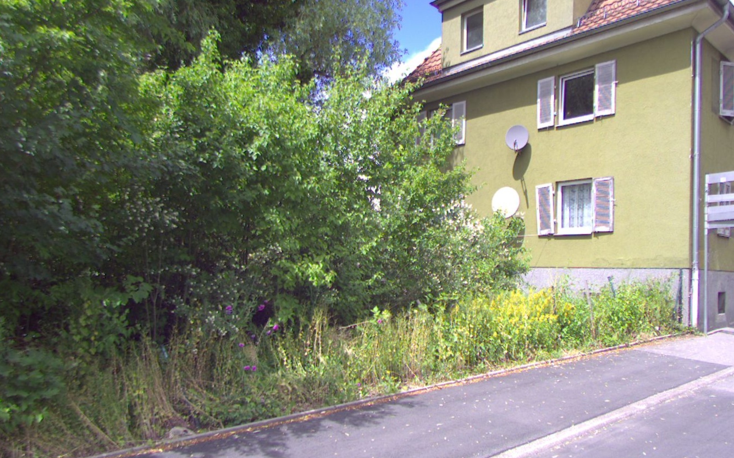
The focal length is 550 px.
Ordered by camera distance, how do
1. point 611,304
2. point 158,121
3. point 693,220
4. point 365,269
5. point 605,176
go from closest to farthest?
point 158,121 → point 365,269 → point 611,304 → point 693,220 → point 605,176

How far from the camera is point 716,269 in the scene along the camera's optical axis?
43.1 feet

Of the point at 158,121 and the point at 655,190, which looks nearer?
the point at 158,121

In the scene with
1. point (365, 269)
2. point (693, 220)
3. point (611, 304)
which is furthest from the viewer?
point (693, 220)

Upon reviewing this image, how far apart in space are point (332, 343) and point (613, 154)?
10.0 meters

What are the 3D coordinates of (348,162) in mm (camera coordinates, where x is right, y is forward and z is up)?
(-245, 6825, 794)

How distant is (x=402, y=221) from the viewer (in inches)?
352

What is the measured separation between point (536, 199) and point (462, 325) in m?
8.60

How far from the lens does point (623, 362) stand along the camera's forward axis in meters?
8.21

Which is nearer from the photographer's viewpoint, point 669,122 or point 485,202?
point 669,122

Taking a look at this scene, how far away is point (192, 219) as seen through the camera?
6.27 metres

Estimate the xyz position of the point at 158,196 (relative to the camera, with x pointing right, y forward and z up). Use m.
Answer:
(-2.07, 5.33, 0.31)

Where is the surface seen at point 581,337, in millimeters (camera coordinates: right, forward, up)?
(3555, 9189, -1752)

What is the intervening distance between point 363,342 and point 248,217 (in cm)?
207

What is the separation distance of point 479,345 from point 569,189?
27.6 feet

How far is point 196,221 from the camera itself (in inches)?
249

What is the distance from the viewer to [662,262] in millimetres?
12609

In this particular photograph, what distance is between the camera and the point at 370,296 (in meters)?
8.68

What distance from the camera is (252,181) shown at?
6723mm

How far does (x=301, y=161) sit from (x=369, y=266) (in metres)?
2.34

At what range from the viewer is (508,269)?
40.2ft

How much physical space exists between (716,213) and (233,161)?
10968 mm

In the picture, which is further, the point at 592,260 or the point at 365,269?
the point at 592,260
